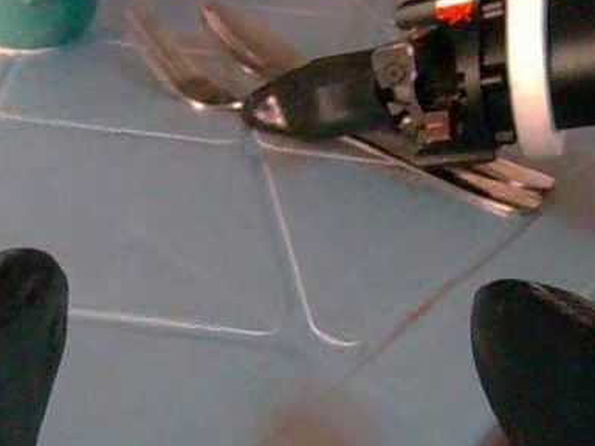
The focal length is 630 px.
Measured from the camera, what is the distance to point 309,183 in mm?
226

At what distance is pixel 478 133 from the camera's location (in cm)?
21.2

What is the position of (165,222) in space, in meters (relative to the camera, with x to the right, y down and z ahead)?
(-0.041, 0.000, 0.193)

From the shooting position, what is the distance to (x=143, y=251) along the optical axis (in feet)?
0.589

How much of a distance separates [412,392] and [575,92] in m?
0.104

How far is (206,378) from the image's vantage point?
0.144 meters

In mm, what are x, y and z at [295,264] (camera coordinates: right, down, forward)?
(-1, 12, 186)

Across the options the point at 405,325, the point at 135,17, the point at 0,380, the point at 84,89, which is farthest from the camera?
the point at 135,17

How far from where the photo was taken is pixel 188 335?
6.08 inches

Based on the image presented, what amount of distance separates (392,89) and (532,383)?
0.481 feet

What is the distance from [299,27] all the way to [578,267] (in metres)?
0.235

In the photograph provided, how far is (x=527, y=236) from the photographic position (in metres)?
0.217

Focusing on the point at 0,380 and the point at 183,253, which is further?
the point at 183,253

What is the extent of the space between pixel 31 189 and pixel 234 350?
94 mm

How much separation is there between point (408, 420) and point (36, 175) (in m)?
0.142

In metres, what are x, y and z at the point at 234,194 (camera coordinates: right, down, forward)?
(-0.022, -0.009, 0.213)

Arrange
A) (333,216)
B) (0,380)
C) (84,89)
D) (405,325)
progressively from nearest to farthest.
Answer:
1. (0,380)
2. (405,325)
3. (333,216)
4. (84,89)

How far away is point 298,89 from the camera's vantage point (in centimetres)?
24.0

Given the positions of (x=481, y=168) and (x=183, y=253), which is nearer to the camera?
(x=183, y=253)

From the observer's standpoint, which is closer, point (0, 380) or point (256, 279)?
point (0, 380)

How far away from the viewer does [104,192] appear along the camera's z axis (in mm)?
203

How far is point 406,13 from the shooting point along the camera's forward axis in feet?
0.700

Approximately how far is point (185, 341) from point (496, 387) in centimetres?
8.1
